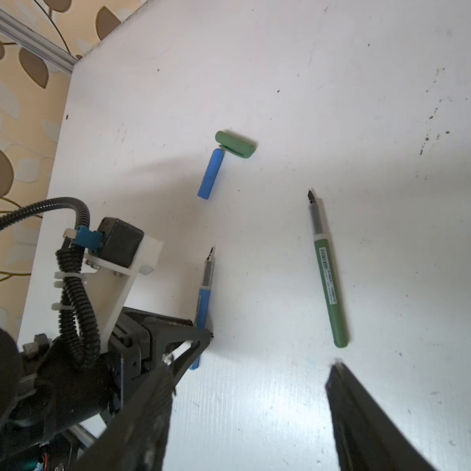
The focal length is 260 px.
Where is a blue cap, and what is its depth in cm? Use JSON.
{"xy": [209, 173], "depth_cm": 31.3}
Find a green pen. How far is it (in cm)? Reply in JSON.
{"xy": [328, 282], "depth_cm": 21.1}
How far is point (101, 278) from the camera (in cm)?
20.6
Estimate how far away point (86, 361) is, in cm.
18.1
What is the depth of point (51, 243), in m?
0.570
